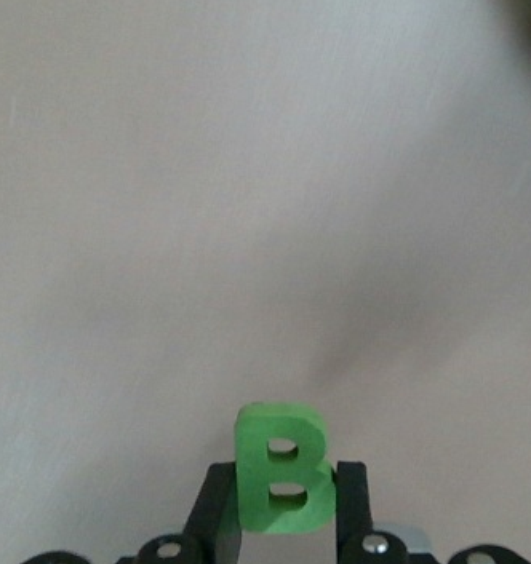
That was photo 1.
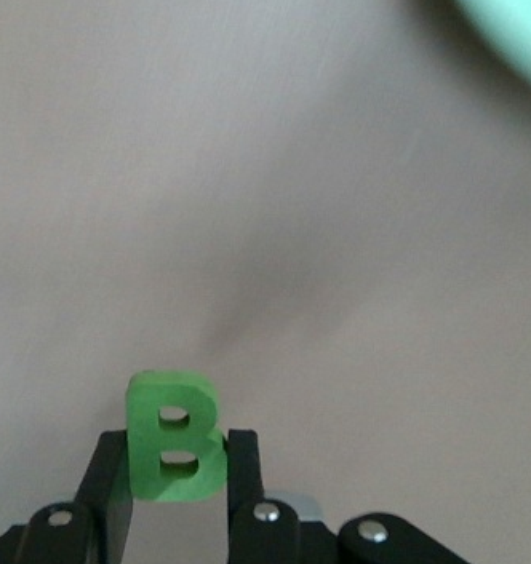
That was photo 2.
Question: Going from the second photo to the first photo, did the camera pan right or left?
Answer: Left

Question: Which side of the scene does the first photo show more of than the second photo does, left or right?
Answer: Left

